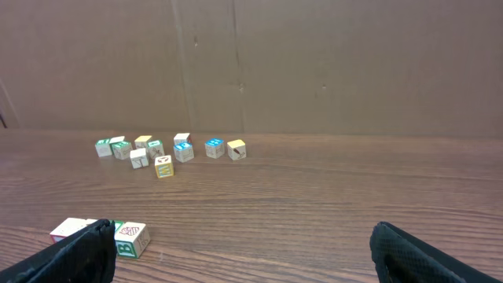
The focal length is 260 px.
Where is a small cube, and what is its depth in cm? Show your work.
Location: (131, 236)
Opposite edges: (129, 257), (134, 222)
Size in the image = √((134 - 129)² + (257 - 222)²) = 35 px
Physical size ≈ 4.2 cm
Distance from the camera = focal length × physical size / size in the image = 260 × 4.2 / 35 = 31.2 cm
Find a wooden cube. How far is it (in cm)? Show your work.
Location: (215, 148)
Opposite edges: (214, 138), (214, 158)
Size in the image = 158 - 138 = 20 px
Physical size ≈ 4.2 cm
Distance from the camera = focal length × physical size / size in the image = 260 × 4.2 / 20 = 54.6 cm
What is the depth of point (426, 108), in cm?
53.8
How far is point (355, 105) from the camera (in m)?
0.57
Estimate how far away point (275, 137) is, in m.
0.62
